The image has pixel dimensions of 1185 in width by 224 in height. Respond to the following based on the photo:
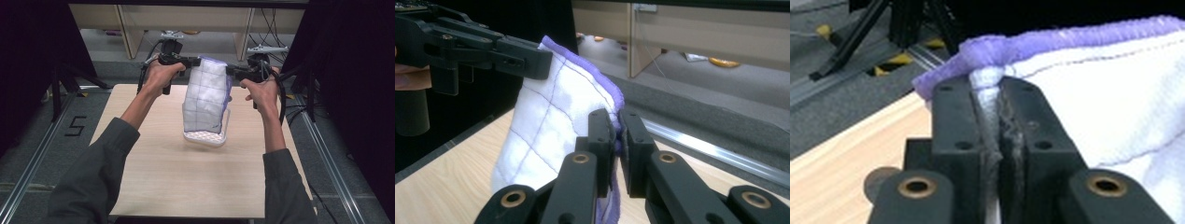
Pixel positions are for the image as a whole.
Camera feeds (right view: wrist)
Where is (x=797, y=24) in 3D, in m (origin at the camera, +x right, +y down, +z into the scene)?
(-0.678, -0.312, 1.562)

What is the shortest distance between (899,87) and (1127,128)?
1.376m

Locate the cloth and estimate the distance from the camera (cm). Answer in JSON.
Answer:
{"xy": [1133, 102], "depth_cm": 13.2}

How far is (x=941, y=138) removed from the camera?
80mm

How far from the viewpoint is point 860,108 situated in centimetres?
136.2

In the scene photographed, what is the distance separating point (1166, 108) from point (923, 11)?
4.838 ft

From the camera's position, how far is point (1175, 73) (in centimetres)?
13.7

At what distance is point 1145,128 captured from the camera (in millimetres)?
137

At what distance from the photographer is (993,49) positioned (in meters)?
0.110

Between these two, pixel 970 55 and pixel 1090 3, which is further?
pixel 1090 3

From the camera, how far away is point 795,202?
411 mm

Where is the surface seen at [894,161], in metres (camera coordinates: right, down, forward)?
(-0.096, 0.050, 0.469)

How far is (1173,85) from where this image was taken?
13.8 centimetres

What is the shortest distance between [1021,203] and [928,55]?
1560 mm

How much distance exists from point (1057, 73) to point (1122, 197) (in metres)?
0.052

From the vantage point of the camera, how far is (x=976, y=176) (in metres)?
0.078

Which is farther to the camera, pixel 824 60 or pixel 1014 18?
pixel 824 60

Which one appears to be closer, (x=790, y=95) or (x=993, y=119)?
(x=993, y=119)
